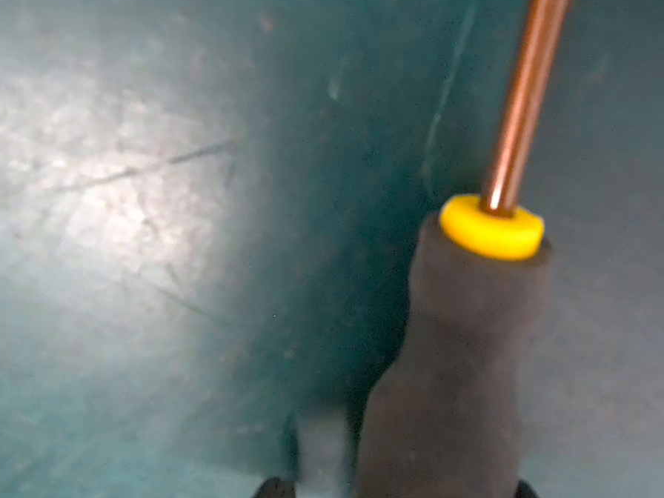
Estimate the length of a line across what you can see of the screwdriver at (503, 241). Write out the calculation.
Actual size ≈ 1.9 cm
Edges: (421, 229), (550, 248)
Size in the image = √((550 - 421)² + (248 - 229)²) = 130 px
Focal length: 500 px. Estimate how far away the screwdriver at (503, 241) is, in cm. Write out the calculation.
Distance = focal length · actual size / size in the image = 500 · 1.9 / 130 = 7.3 cm
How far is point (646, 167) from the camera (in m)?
0.084
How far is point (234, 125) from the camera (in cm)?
7.5
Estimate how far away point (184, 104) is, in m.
0.073
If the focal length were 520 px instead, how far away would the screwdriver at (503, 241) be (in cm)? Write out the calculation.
Distance = focal length · actual size / size in the image = 520 · 1.9 / 130 = 7.6 cm
